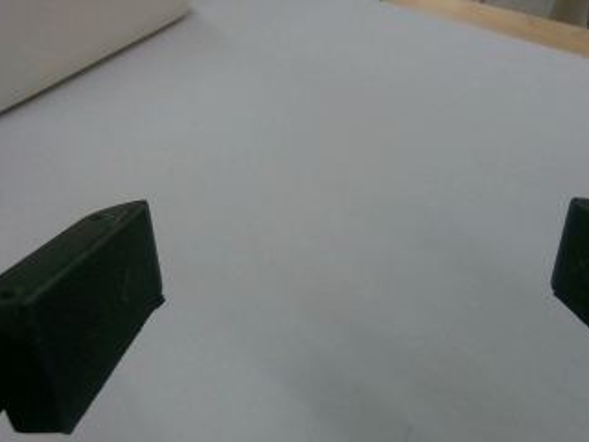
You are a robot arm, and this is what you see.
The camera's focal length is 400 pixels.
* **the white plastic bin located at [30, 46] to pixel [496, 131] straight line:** 34.5 centimeters
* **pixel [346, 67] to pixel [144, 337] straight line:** 25.6 centimeters
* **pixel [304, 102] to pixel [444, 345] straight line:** 20.4 centimeters
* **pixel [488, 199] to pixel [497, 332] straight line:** 8.4 centimeters
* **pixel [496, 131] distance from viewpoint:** 26.4 centimeters
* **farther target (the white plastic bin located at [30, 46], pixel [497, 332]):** the white plastic bin located at [30, 46]
